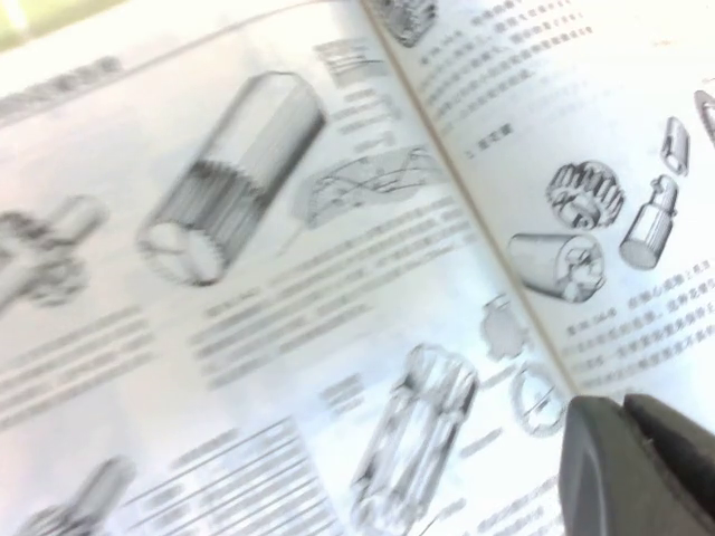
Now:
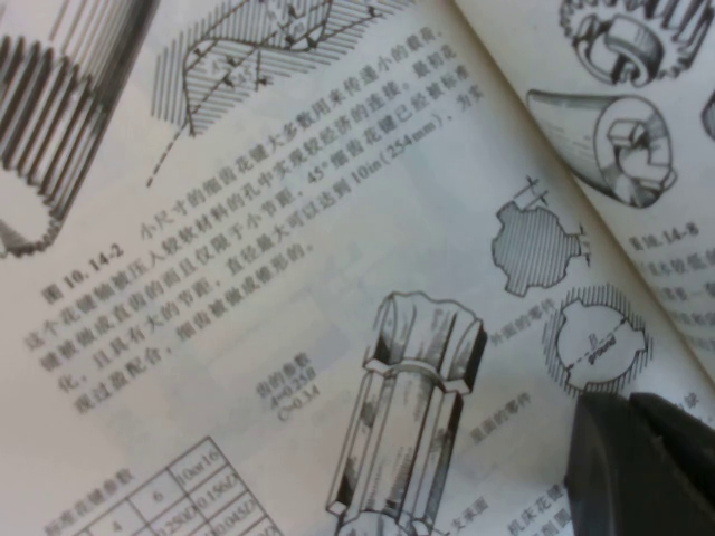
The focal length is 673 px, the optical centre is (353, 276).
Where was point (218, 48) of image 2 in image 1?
[335, 183]
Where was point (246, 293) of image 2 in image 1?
[327, 329]
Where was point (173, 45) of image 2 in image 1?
[309, 178]
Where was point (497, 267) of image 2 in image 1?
[483, 339]
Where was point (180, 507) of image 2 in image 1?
[265, 460]
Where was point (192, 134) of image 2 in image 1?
[310, 228]
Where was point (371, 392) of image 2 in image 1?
[397, 408]
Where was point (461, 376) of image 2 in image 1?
[460, 409]
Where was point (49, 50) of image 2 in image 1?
[235, 172]
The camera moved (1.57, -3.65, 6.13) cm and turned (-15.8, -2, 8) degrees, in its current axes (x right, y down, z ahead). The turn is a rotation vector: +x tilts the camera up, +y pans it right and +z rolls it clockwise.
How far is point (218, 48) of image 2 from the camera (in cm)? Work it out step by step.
Same point in image 1: (335, 183)
Lens distortion: small
With the camera's turn undone = (335, 183) rotated by (15.8, 2, -8) degrees = (331, -16)
Parallax in x = 331 - 218 = 113 px
Pixels from centre = 331 - 353 = -22 px
Depth = (focal length × move right - pixels from centre × move ahead) / parallax = (673 × 1.57 - (-22) × 6.13) / 113 = (1056.61 - (-134.86)) / 113 = 1191.47 / 113 = 10.5 cm
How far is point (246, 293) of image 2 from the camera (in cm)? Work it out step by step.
Same point in image 1: (327, 329)
Lens distortion: small
With the camera's turn undone = (327, 329) rotated by (15.8, 2, -8) degrees = (345, 144)
Parallax in y = 144 - 293 = -149 px
Pixels from centre = 144 - 276 = -132 px
Depth = (focal length × move down - pixels from centre × move ahead) / parallax = (673 × (-3.65) - (-132) × 6.13) / (-149) = (-2456.45 - (-809.16)) / (-149) = -1647.29 / (-149) = 11.1 cm
